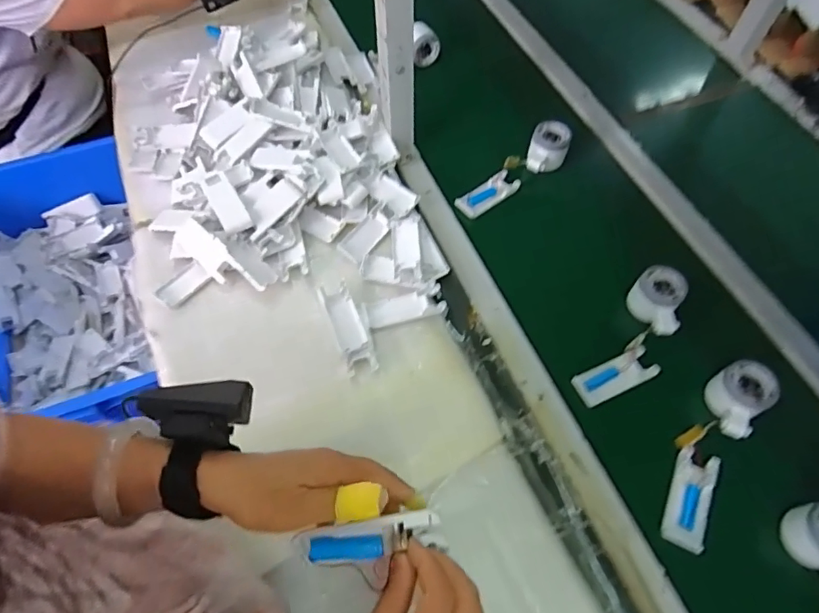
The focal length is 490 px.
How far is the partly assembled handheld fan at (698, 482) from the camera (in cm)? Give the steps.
Edge pixels: (756, 361), (667, 539)
Actual size ≈ 22.5 cm
Size in the image = √((756 - 667)² + (539 - 361)²) = 199 px
Distance = focal length × actual size / size in the image = 490 × 22.5 / 199 = 55.4 cm
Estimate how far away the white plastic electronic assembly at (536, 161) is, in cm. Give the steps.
Edge pixels: (468, 218), (569, 127)
Actual size ≈ 21.3 cm
Size in the image = √((569 - 468)² + (218 - 127)²) = 136 px
Distance = focal length × actual size / size in the image = 490 × 21.3 / 136 = 76.7 cm
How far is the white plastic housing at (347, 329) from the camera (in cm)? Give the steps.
Edge pixels: (340, 284), (376, 370)
Actual size ≈ 11.9 cm
Size in the image = √((376 - 340)² + (370 - 284)²) = 93 px
Distance = focal length × actual size / size in the image = 490 × 11.9 / 93 = 62.7 cm
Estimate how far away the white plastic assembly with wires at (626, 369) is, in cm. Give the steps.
Edge pixels: (678, 270), (589, 408)
Actual size ≈ 21.1 cm
Size in the image = √((678 - 589)² + (408 - 270)²) = 164 px
Distance = focal length × actual size / size in the image = 490 × 21.1 / 164 = 63.0 cm
